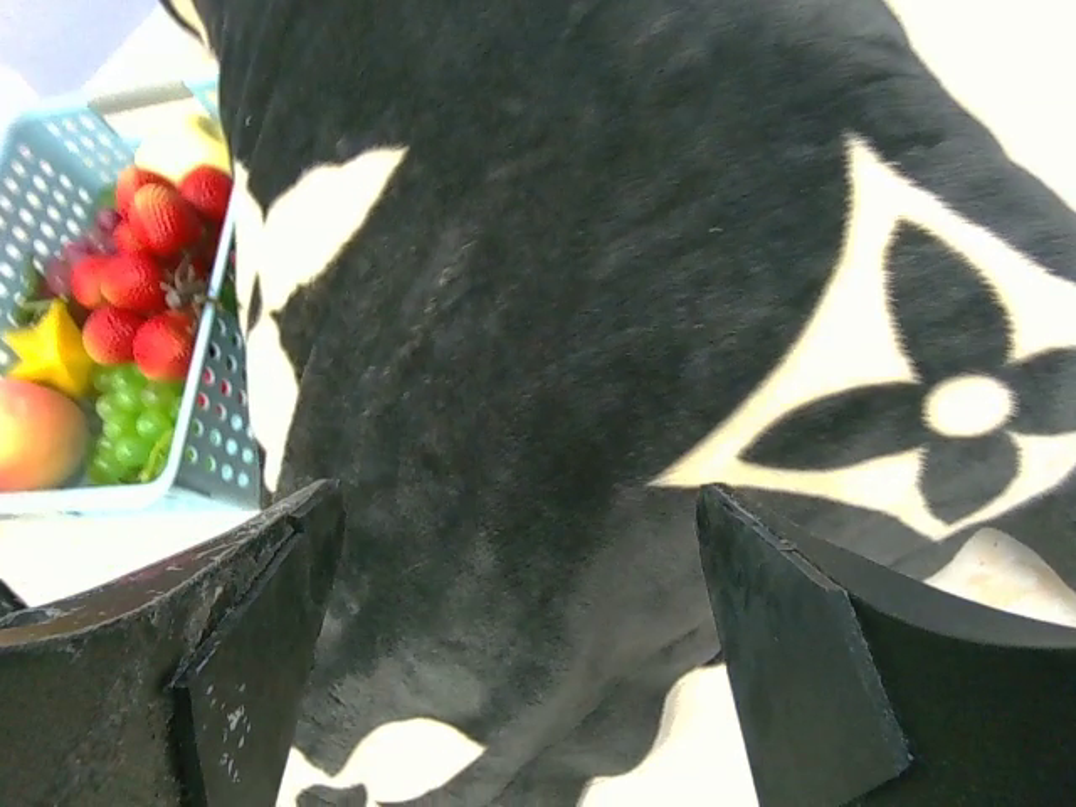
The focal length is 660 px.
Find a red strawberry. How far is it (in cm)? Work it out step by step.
Location: (110, 328)
Edges: (101, 364), (117, 309)
Apparent size = √((117 − 101)² + (364 − 309)²) = 57 px
True size ≈ 3.4 cm
Distance from the camera = focal length × true size ÷ apparent size = 660 × 3.4 ÷ 57 = 39.4 cm
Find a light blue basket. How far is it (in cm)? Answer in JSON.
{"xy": [61, 155], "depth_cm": 48.2}
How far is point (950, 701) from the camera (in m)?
0.061
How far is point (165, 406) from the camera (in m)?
0.393
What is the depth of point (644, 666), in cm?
26.9
